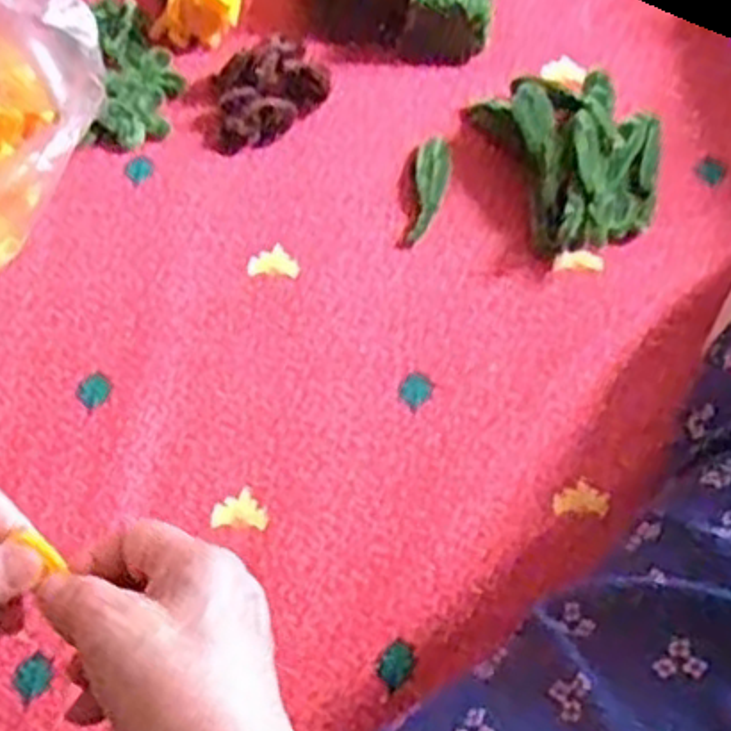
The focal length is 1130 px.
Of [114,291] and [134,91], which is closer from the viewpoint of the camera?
[114,291]

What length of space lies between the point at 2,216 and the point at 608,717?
0.388 metres

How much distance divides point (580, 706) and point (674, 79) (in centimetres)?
45.8

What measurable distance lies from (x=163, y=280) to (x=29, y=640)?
0.212m

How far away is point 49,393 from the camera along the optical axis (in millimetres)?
560

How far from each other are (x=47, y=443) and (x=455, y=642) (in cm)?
21.8

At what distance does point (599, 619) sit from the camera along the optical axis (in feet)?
1.337

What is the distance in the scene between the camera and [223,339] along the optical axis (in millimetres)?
593

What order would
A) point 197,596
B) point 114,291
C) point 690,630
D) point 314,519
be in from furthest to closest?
point 114,291 → point 314,519 → point 690,630 → point 197,596

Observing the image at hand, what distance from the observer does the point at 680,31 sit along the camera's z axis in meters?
0.752

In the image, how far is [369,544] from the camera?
20.76 inches

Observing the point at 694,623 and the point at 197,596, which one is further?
the point at 694,623

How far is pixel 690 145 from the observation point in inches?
27.42

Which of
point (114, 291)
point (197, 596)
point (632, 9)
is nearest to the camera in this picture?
point (197, 596)

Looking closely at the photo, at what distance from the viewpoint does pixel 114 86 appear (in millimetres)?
662

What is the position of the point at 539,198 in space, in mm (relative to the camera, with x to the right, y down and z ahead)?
(90, -87, 639)

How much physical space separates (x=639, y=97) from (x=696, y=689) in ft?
1.419

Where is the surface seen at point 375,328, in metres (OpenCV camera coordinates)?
(0.004, -0.018, 0.602)

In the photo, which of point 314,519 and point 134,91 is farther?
point 134,91

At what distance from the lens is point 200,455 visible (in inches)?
21.69

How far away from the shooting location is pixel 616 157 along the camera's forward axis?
0.648m

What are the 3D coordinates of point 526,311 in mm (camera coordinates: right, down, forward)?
(82, -26, 613)

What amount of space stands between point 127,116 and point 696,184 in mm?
321
